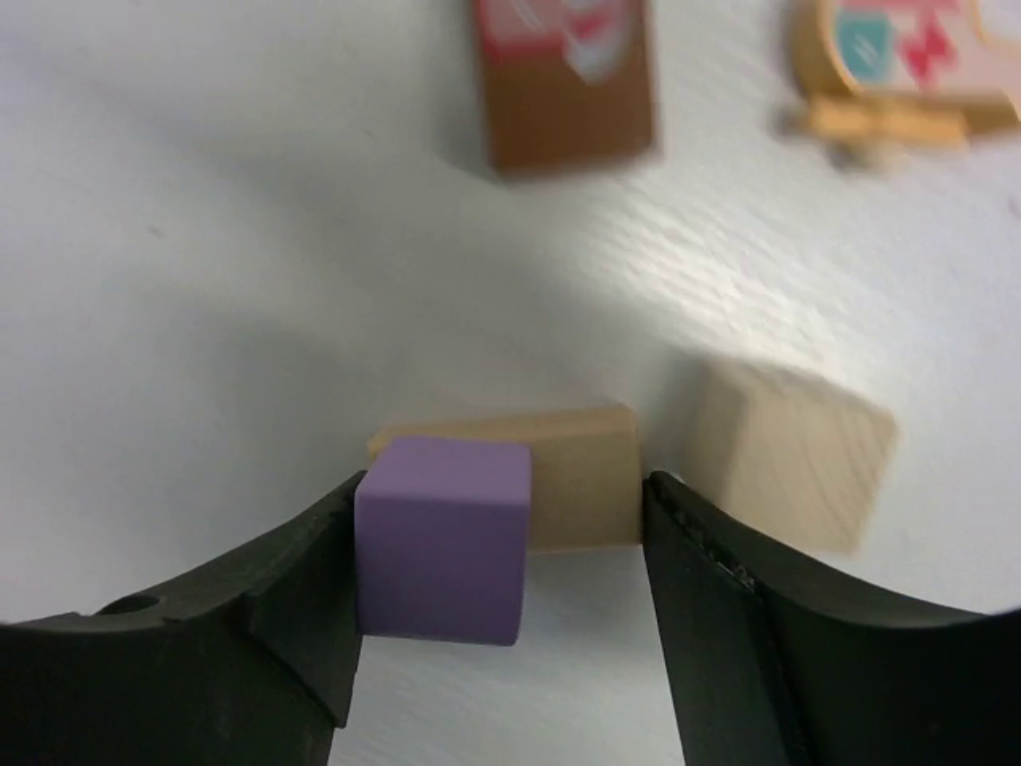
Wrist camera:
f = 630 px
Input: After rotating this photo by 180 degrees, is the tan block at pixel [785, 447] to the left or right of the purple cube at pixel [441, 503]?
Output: left
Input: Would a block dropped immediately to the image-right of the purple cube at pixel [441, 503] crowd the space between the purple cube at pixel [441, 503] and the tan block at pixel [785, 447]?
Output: yes
